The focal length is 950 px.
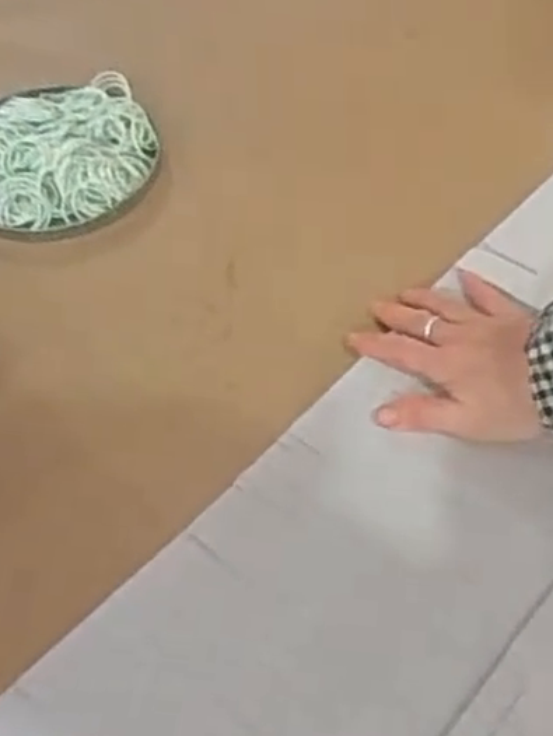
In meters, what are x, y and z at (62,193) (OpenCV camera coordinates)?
(-0.156, -0.128, 0.703)

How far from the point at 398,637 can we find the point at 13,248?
0.395 meters

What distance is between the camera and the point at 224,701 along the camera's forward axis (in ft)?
1.562

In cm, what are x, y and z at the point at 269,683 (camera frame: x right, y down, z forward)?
(-0.3, 15.9, 48.0)

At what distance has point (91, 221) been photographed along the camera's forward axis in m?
0.698

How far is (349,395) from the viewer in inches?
23.48

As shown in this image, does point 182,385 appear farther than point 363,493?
Yes

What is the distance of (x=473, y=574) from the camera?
51.0 centimetres

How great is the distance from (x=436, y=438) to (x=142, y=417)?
196mm

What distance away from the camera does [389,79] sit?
1.082 metres

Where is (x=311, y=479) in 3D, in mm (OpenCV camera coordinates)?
(21, 65, 550)

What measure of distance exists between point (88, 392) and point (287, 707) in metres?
0.256

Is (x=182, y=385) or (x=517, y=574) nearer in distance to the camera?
(x=517, y=574)

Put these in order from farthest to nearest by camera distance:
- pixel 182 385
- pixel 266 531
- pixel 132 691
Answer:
pixel 182 385, pixel 266 531, pixel 132 691

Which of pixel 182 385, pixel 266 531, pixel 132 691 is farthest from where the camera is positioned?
pixel 182 385

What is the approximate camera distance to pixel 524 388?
21.09 inches

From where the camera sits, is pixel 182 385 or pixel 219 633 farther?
pixel 182 385

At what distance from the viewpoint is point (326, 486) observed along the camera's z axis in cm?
54.7

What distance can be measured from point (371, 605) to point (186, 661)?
10.0cm

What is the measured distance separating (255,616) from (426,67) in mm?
762

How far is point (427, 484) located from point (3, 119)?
438mm

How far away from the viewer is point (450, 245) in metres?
1.149

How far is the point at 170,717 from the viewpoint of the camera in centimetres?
47.1
